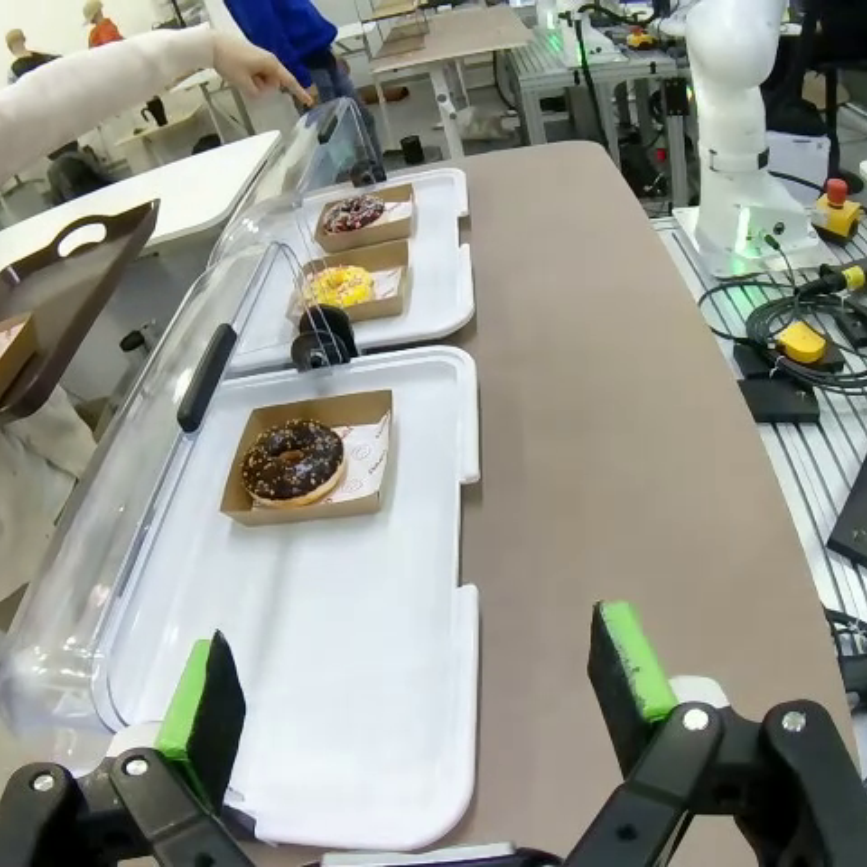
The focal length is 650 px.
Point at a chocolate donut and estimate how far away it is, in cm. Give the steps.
Pixel: (295, 461)
Endpoints: (242, 463), (344, 463)
Span in the image = 344 - 242 = 102 px
Actual span ~ 9.1 cm
Depth = focal length * actual span / span in the image = 650 * 9.1 / 102 = 58.0 cm
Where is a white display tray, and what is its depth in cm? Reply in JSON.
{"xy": [347, 622], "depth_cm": 46.1}
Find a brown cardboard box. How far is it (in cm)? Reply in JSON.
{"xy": [363, 407], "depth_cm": 60.3}
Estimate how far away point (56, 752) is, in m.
0.42
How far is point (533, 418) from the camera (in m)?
0.57
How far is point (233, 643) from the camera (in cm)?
47.3
